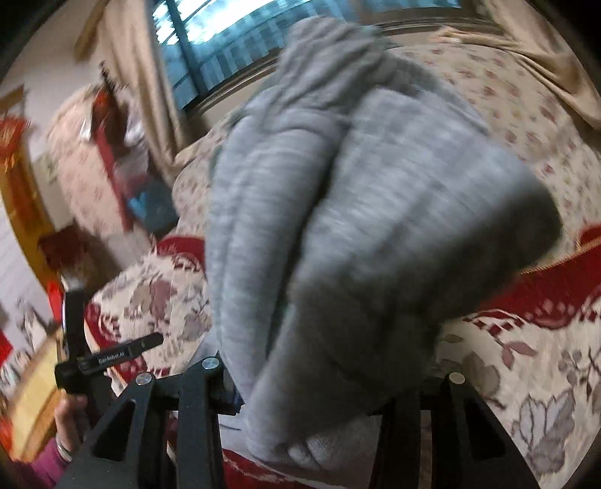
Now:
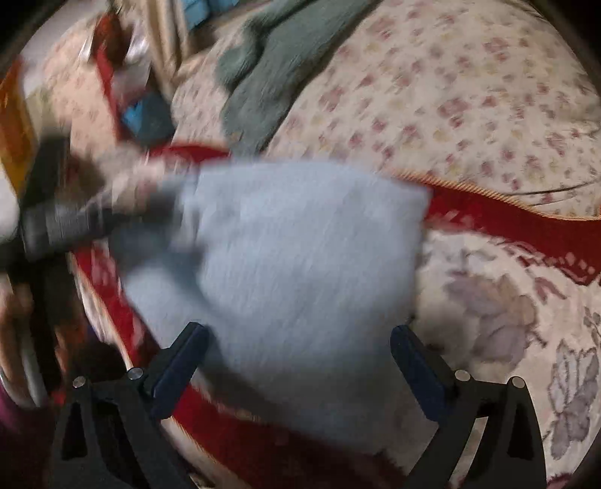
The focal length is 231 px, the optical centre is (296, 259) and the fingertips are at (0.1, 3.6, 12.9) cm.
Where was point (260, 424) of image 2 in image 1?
[279, 483]
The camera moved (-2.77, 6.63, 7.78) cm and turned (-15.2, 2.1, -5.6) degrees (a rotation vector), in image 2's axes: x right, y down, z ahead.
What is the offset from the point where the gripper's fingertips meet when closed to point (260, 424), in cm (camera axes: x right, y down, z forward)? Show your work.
Same point in image 1: (279, 483)
Lens distortion: too large to triangulate
Depth by eye ≈ 15.7 cm
Right of the camera ≈ -3.0 cm
Down from the camera ≈ 14.0 cm
From the fingertips = (right, down, depth) - fingertips = (-3.0, 14.0, 15.7) - (0.1, 3.6, 12.9) = (-3.1, 10.4, 2.8) cm
Between the fingers? no
